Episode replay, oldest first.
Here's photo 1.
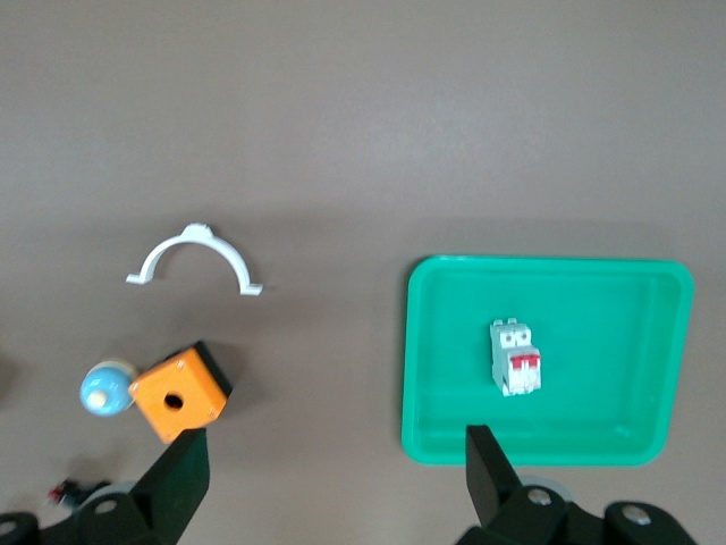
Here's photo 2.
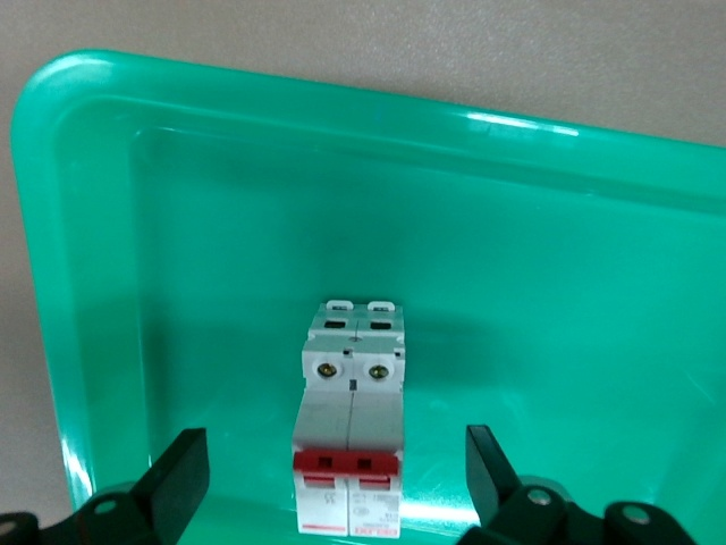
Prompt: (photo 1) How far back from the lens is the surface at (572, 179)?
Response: Depth: 0.499 m.

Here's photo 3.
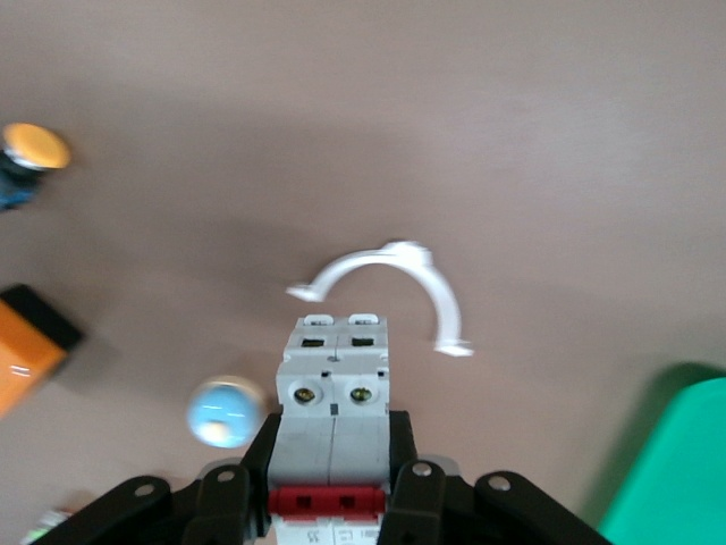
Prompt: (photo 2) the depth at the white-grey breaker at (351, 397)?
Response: 0.152 m from the camera.

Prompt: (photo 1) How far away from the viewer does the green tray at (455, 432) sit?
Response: Looks like 0.564 m.

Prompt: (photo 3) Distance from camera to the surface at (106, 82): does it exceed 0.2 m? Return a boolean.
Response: True

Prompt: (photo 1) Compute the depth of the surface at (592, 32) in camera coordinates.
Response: 0.466 m.

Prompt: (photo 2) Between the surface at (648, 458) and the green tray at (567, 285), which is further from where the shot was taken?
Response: The surface at (648, 458), I'd say.

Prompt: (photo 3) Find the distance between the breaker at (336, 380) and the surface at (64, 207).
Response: Around 0.356 m.

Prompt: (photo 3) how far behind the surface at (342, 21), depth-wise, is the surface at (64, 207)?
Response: 0.061 m, approximately.

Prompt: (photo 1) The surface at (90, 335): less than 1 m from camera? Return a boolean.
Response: True

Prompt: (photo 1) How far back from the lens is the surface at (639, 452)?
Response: About 0.548 m from the camera.

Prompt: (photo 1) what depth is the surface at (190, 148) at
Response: Its depth is about 0.485 m.

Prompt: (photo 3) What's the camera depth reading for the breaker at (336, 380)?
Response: I'd estimate 0.137 m.

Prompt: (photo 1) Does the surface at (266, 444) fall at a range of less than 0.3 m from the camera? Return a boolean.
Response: False

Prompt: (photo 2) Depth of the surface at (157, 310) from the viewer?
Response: 0.195 m from the camera.

